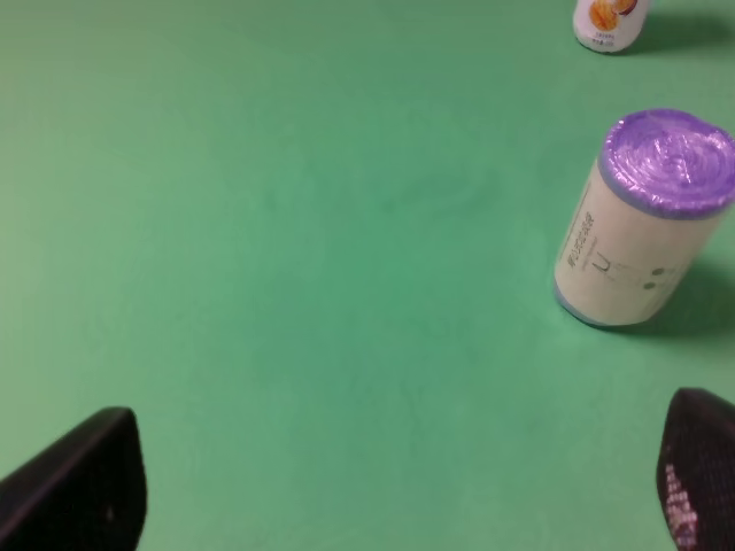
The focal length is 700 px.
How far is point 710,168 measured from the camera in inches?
10.44

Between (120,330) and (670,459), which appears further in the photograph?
(120,330)

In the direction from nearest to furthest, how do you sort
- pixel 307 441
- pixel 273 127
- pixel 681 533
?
pixel 681 533, pixel 307 441, pixel 273 127

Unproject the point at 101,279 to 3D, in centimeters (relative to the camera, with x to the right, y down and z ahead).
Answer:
(-14.0, 0.4, 37.3)

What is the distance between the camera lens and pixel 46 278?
1.225ft

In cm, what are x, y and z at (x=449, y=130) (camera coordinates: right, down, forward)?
(5.3, -8.9, 44.1)

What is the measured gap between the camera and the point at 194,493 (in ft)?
0.994

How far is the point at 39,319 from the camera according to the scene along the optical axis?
1.173 feet

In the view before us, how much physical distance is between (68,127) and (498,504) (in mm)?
343

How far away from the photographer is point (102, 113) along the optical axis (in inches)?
17.88

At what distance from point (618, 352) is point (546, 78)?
0.682 ft

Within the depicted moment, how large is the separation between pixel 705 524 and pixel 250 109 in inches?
15.92

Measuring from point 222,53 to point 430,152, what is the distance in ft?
0.561

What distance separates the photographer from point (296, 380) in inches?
13.26

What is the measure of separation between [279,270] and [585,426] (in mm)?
173

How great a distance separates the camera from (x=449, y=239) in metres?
0.390

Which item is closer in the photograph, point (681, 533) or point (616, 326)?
point (681, 533)

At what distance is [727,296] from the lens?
1.204 ft

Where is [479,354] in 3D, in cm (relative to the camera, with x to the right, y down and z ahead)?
(5.6, 4.1, 34.6)

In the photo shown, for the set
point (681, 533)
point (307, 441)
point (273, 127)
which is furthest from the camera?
point (273, 127)

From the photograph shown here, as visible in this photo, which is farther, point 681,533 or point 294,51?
point 294,51

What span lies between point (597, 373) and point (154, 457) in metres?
0.210

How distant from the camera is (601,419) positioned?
0.325m
